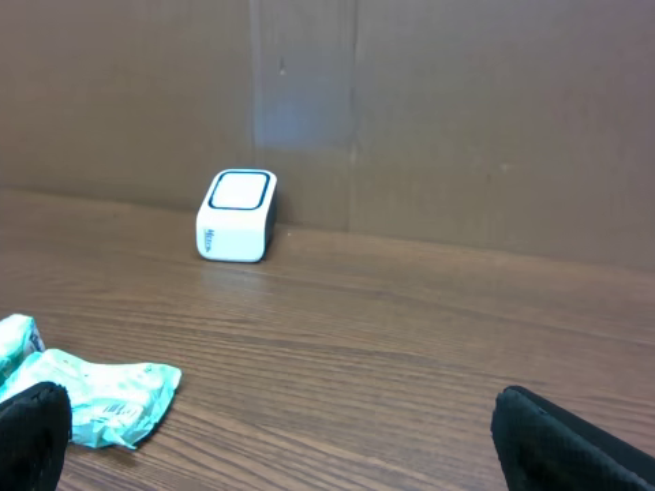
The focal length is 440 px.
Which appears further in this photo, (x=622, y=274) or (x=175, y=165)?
(x=175, y=165)

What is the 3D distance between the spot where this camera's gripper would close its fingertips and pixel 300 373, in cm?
29.4

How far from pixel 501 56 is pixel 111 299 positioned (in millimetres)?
519

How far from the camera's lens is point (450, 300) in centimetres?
49.2

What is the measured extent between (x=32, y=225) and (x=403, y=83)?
59.6 centimetres

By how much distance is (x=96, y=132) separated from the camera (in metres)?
0.73

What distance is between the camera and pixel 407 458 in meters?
0.31

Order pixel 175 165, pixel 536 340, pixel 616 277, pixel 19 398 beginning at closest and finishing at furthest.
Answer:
pixel 19 398
pixel 536 340
pixel 616 277
pixel 175 165

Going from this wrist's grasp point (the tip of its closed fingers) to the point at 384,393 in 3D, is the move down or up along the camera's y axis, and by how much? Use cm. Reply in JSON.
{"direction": "down", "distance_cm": 8.4}

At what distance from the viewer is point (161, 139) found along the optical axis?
699mm

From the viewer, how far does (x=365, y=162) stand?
0.62m

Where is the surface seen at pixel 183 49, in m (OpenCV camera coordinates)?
(-0.210, -0.286, 0.625)

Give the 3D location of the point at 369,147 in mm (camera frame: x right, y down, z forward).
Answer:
(54, -132, 606)

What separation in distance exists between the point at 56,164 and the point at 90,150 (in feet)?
0.33

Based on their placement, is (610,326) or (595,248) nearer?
(610,326)

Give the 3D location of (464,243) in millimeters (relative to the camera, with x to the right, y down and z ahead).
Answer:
(184, -3, 621)

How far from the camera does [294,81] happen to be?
0.60 meters

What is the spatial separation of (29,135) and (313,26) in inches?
23.48

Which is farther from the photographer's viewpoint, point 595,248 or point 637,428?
point 595,248

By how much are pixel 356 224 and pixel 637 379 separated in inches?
14.56

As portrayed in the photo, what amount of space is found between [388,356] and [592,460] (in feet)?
1.12

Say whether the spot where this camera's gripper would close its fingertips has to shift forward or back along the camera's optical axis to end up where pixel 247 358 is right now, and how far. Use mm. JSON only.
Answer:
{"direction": "forward", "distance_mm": 298}

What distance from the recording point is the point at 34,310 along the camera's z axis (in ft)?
1.46

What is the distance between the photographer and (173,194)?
73.3 cm

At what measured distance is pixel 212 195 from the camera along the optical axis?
0.57m

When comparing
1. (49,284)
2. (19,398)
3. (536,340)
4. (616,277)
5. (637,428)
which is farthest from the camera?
(616,277)

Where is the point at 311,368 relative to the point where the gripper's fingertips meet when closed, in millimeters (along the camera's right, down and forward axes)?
(-5, 72, 289)
